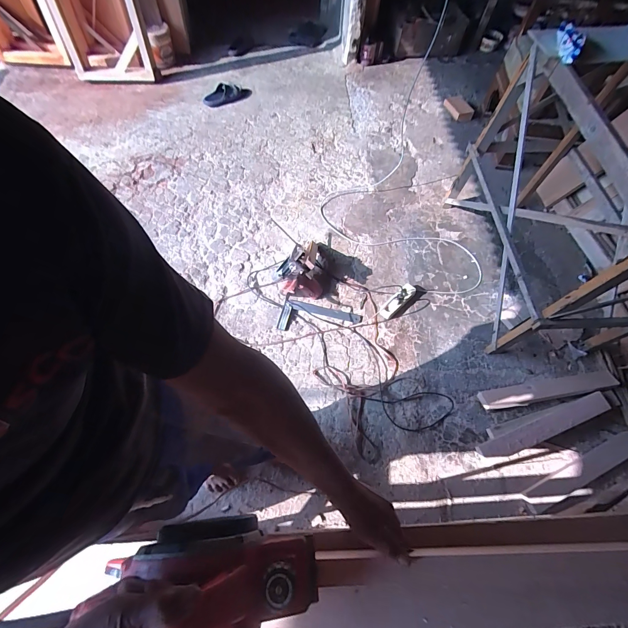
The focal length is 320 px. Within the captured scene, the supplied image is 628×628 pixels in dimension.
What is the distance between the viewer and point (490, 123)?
4.447 ft

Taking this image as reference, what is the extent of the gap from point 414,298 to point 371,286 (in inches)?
8.17

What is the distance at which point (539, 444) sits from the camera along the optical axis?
1.22 metres

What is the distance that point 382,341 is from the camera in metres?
1.41

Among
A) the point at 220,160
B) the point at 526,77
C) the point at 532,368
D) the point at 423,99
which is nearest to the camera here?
the point at 526,77

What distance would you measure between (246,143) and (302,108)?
17.16 inches

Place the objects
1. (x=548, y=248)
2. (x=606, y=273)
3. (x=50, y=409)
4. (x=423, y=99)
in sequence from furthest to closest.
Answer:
1. (x=423, y=99)
2. (x=548, y=248)
3. (x=606, y=273)
4. (x=50, y=409)

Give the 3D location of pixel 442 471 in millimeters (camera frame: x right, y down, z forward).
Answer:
(480, 585, 1181)

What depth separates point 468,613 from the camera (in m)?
0.48

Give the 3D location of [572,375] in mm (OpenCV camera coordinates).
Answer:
(1089, 258, 1339)

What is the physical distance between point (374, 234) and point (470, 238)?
51.4 centimetres

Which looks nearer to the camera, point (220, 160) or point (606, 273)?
point (606, 273)

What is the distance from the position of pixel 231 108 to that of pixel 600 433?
8.441 feet

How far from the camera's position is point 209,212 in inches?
66.52

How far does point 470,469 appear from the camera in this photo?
1.19 metres

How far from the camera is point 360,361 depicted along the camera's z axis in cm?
136.6

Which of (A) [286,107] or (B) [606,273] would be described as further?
(A) [286,107]

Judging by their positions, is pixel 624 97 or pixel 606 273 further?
pixel 624 97

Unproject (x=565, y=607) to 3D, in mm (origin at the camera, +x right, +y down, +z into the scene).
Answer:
(381, 444, 480)

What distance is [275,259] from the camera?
1591 mm

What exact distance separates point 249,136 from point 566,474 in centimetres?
227.3

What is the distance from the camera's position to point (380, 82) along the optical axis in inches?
87.18

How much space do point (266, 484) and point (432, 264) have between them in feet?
4.07
